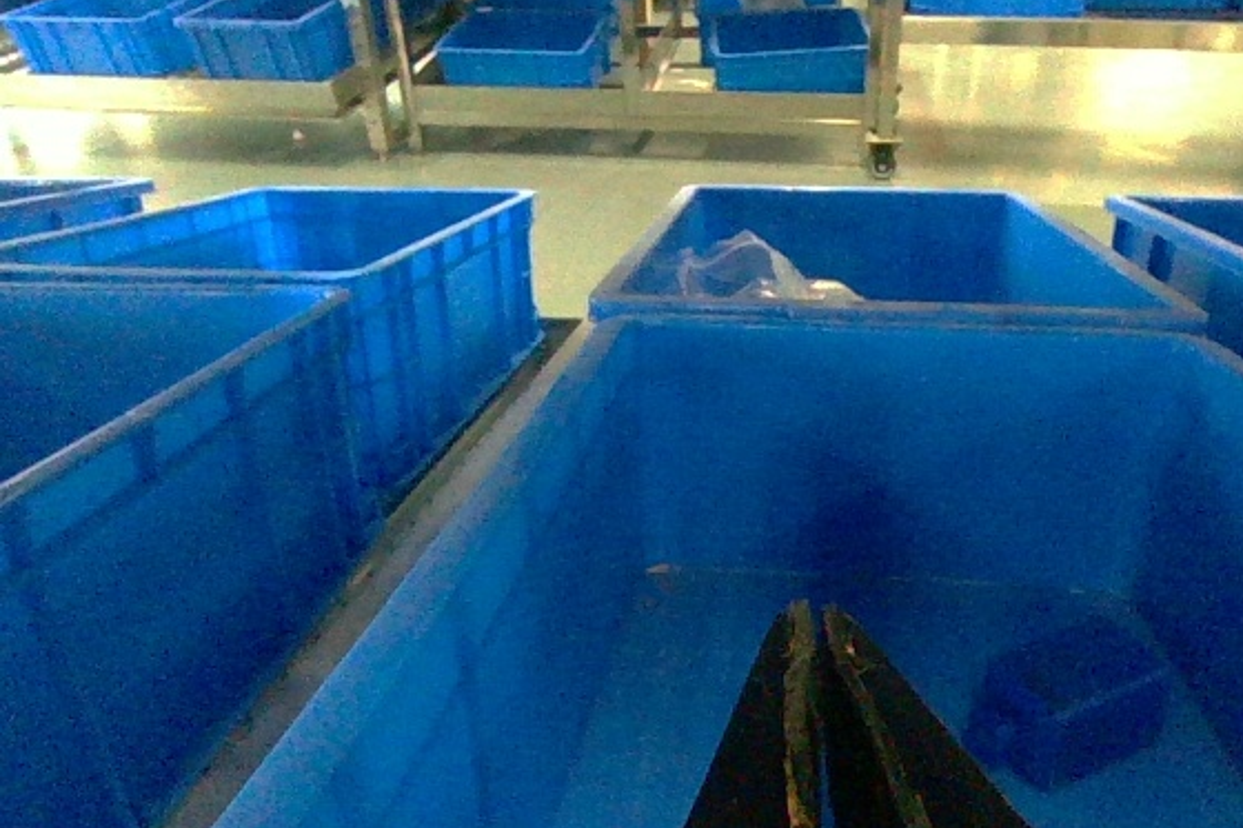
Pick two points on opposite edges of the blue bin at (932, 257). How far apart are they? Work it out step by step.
Actual span ≈ 34.0 cm
Endpoints: (632, 252), (1120, 261)
Span in pixels = √((1120 − 632)² + (261 − 252)²) = 488 px
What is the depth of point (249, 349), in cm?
43.5
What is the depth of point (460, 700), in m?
0.258
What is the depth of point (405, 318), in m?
0.648
